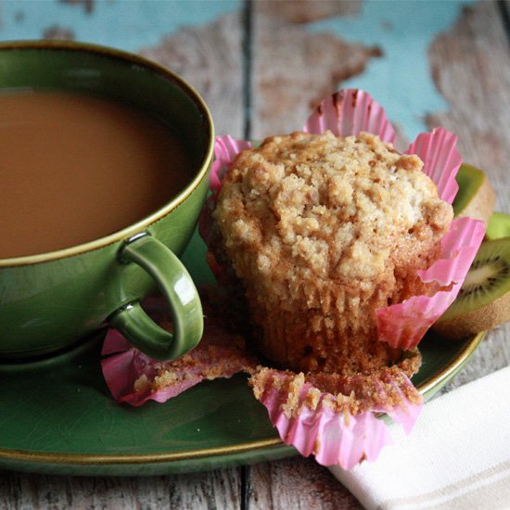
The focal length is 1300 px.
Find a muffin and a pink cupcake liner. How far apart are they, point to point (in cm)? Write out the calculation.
Muffin: pixel (328, 244), depth ≈ 38.3 cm
Pink cupcake liner: pixel (319, 395), depth ≈ 37.6 cm
Gap across the image ≈ 4.4 cm
Depth gap = 38.3 - 37.6 = 0.7 cm
Total distance = sqrt(gap across the image^2 + depth gap^2) = sqrt(4.4^2 + 0.7^2) = 4.5 cm
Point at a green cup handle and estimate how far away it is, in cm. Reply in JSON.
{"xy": [173, 295], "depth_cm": 35.6}
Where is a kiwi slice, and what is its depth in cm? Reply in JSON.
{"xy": [474, 195], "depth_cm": 44.0}
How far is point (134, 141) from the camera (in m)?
0.419
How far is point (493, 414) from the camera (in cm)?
39.3
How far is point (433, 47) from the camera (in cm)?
64.8
